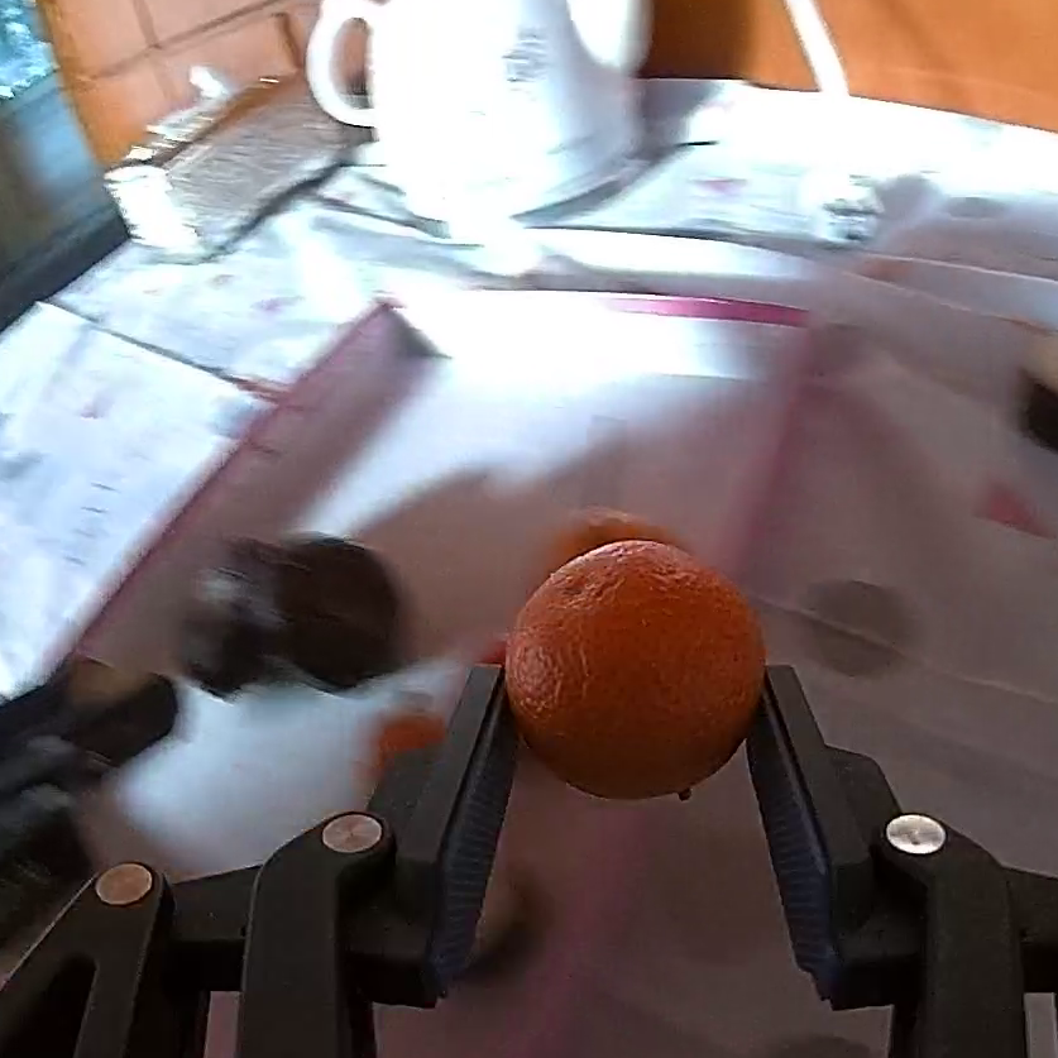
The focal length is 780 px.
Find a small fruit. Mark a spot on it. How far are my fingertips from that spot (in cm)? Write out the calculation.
Where the fingertips would meet: at (637, 692), depth: about 12.9 cm
Small fruit: at (636, 659), depth: about 10.2 cm
Ahead = object depth - fingertip depth = 10.2 - 12.9 = -2.7 cm
Right of the fingertips: about 0.0 cm
Down from the fingertips: about -1.2 cm
Distance = sqrt(ahead^2 + right^2 + down^2) = sqrt((-2.7)^2 + 0.0^2 + (-1.2)^2) = 3.0 cm
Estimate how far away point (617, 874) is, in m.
0.156
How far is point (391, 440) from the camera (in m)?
0.288
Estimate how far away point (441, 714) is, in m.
0.194
